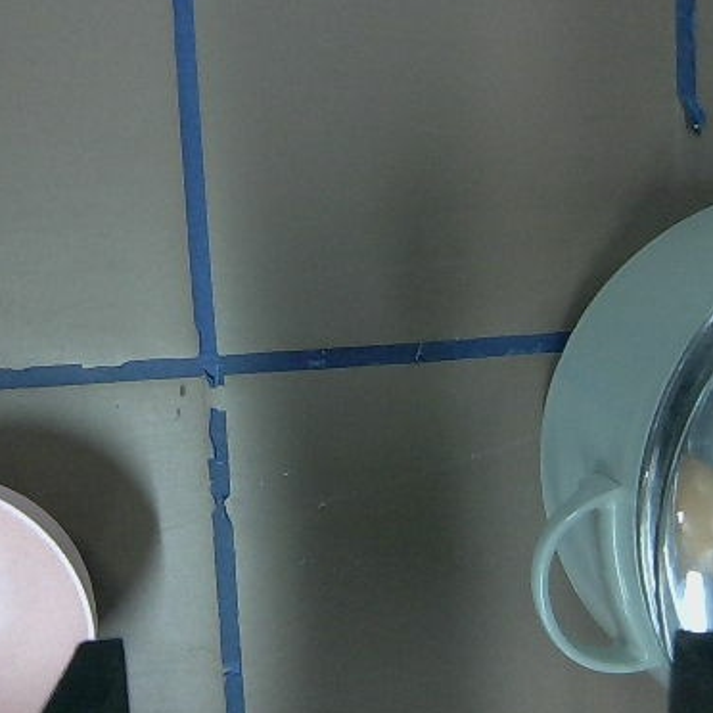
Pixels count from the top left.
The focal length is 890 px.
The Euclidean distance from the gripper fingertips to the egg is 28.4 centimetres.
